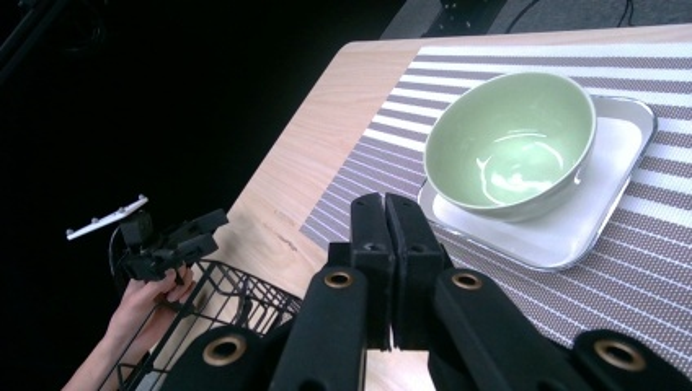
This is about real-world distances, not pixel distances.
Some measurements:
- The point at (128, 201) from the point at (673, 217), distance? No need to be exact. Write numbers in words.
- one hundred nineteen centimetres
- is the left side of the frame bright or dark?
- very dark, almost black
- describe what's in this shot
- A black gripper points toward a table where a green bowl sits on a white tray over a striped mat, with a hand and a black wire basket at lower left.
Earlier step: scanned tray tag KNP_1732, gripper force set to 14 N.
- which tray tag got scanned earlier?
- KNP_1732
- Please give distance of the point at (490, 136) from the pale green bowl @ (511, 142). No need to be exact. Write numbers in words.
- two centimetres
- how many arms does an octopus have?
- eight
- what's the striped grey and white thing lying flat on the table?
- a placemat or table mat
